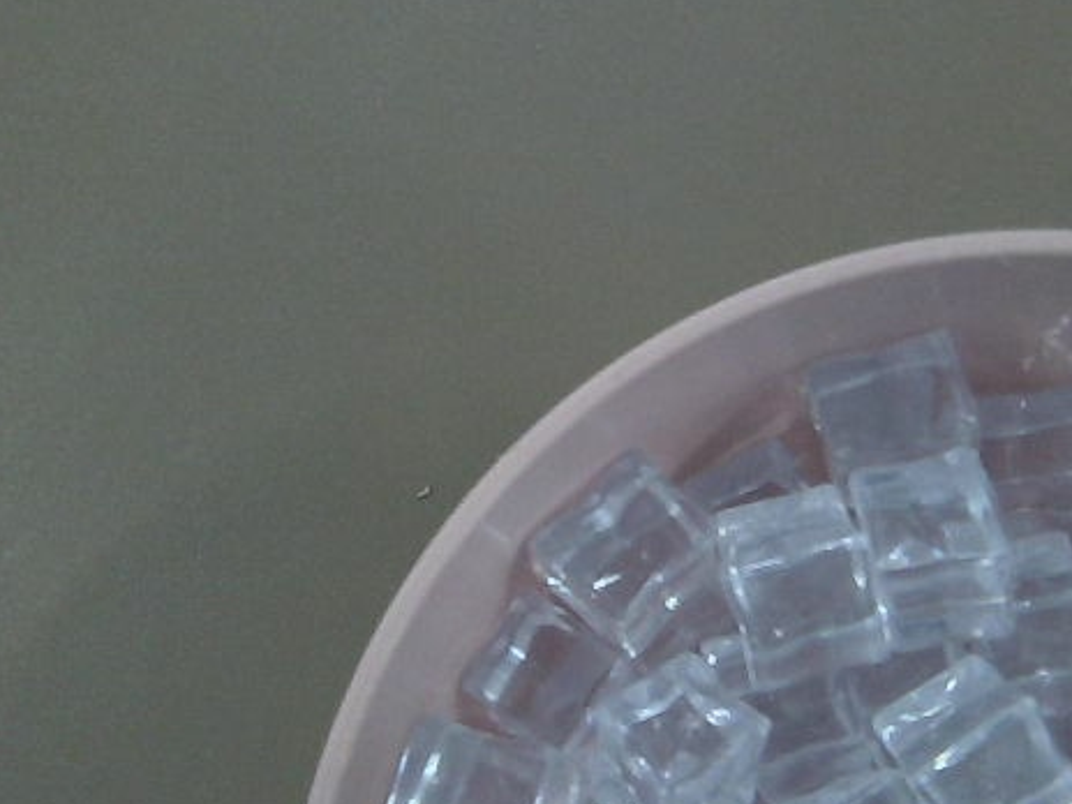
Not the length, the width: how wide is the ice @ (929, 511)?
0.8 inches

